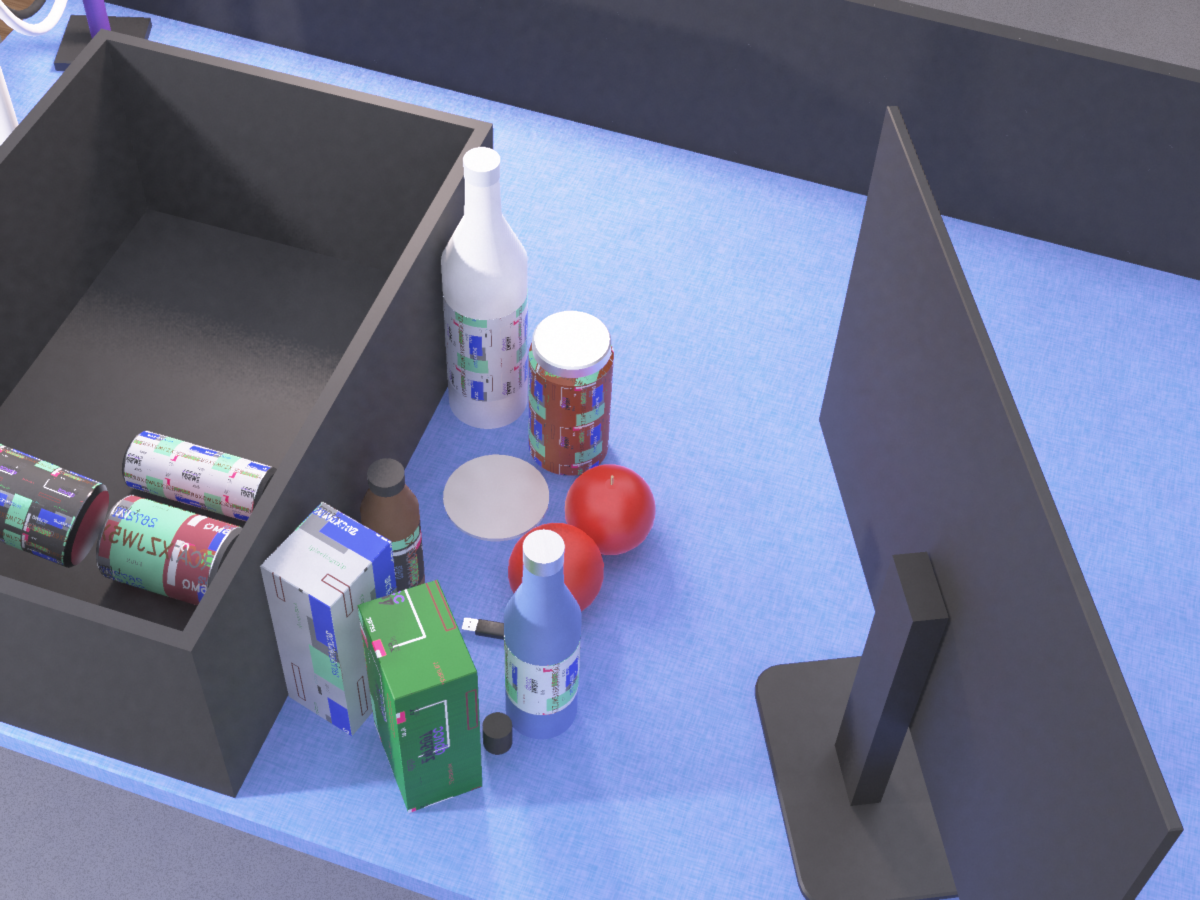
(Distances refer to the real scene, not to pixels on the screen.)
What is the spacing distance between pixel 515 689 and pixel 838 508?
1.248ft

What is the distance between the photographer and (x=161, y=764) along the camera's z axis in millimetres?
1290

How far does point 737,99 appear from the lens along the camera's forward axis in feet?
5.684

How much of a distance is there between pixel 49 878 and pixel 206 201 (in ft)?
2.871

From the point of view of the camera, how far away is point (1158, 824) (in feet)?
2.633

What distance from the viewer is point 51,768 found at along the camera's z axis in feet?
6.785

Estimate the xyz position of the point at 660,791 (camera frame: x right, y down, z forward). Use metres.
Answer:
(0.049, 0.276, 1.312)

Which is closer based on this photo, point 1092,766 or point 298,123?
point 1092,766

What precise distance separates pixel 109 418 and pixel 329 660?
0.425 meters

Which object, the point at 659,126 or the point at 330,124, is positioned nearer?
the point at 330,124

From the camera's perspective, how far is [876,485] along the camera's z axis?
4.069ft

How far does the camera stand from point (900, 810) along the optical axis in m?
1.298

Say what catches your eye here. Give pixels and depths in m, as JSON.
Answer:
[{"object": "jar", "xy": [570, 392], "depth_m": 1.414}, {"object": "monitor", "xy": [953, 620], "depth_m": 1.087}]

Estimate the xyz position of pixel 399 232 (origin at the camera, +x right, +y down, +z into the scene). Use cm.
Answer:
(-20.0, -21.7, 161.8)

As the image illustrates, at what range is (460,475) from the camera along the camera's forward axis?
150.3 cm

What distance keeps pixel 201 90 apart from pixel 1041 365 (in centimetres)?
86.6

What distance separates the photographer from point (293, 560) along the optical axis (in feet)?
3.966

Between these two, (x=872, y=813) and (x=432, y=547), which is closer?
(x=872, y=813)
